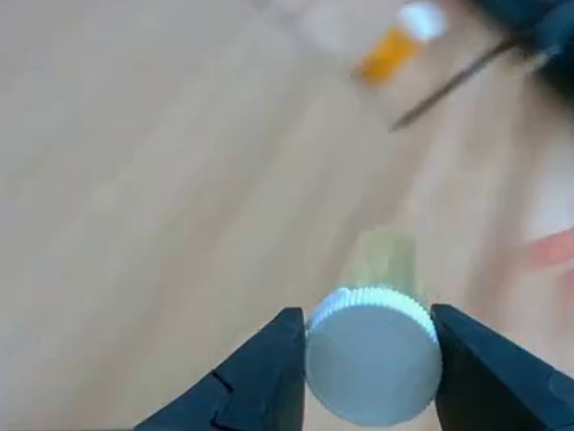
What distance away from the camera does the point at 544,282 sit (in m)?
0.394

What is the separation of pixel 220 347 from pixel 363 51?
25.9cm

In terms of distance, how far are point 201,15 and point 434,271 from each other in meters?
0.217

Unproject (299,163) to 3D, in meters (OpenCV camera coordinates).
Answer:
(0.007, -0.027, 0.274)

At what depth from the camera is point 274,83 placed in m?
0.285

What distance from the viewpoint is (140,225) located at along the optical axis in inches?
8.94

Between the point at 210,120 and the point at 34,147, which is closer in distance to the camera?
the point at 34,147

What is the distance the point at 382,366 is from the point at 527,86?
1.495 feet

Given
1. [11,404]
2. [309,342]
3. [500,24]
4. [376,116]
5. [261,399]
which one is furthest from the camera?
[500,24]

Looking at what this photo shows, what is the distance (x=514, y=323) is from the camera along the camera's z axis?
36.5cm

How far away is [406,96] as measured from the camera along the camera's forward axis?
394mm

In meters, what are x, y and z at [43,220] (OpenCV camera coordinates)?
(-0.097, 0.002, 0.211)

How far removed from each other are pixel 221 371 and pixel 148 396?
146mm

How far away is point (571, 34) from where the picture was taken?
0.475m

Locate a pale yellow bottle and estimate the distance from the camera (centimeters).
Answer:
(371,355), 8.8 centimeters

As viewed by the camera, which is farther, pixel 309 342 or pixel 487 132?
pixel 487 132

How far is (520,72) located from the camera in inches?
18.50

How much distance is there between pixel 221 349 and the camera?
0.734 ft
